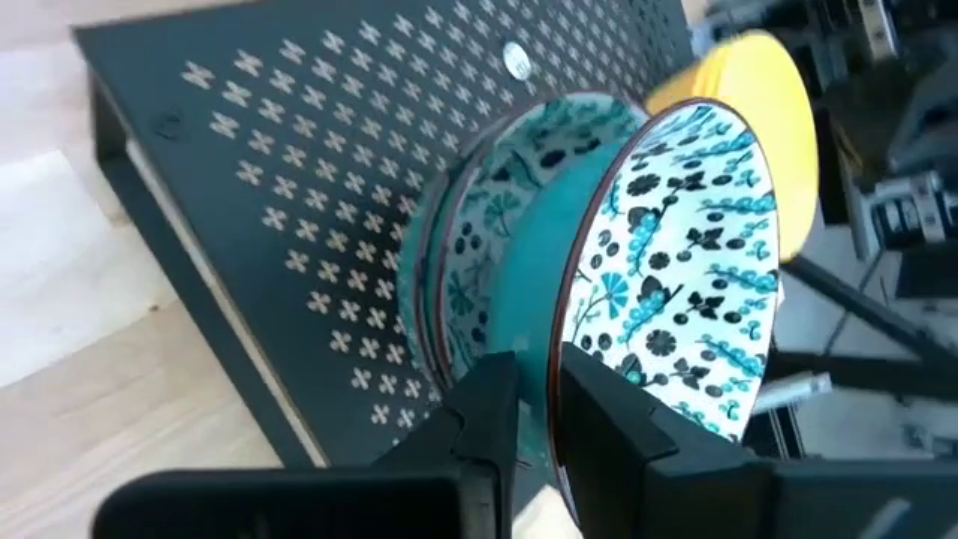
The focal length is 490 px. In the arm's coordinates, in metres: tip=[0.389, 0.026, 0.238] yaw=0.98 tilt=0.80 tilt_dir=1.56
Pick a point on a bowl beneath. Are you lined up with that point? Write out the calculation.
Bowl beneath: at (466, 255)
Going straight down, the gripper lands at: (443, 348)
Offset right in the picture ≈ 0.004 m
Offset up in the picture ≈ 0.025 m
Picture right, in the arm's axes = (cos(yaw), sin(yaw)) = (cos(0.98), sin(0.98)) = (0.557, 0.830)
Picture up, in the arm's axes = (-sin(yaw), cos(yaw)) = (-0.830, 0.557)
Move = offset right × picture right + offset up × picture up = 0.004 × (0.557, 0.830) + 0.025 × (-0.830, 0.557) = (-0.019, 0.017) m
Target = tip + move = (0.389, 0.026) + (-0.019, 0.017) = (0.370, 0.043) m
Length of the move = √((-0.019)² + 0.017²) = 0.025 m
Lined up (within 0.02 m)? 0.025 ≥ 0.02, so no
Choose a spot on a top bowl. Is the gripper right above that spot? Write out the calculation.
Top bowl: at (681, 255)
Going straight down, the gripper lands at: (443, 348)
Offset right in the picture ≈ 0.093 m
Offset up in the picture ≈ 0.030 m
Picture right, in the arm's axes = (cos(yaw), sin(yaw)) = (cos(0.98), sin(0.98)) = (0.557, 0.830)
Picture up, in the arm's axes = (-sin(yaw), cos(yaw)) = (-0.830, 0.557)
Move = offset right × picture right + offset up × picture up = 0.093 × (0.557, 0.830) + 0.030 × (-0.830, 0.557) = (0.027, 0.094) m
Target = tip + move = (0.389, 0.026) + (0.027, 0.094) = (0.416, 0.120) m
Length of the move = √(0.027² + 0.094²) = 0.098 m
Lined up (within 0.02 m)? 0.098 ≥ 0.02, so no
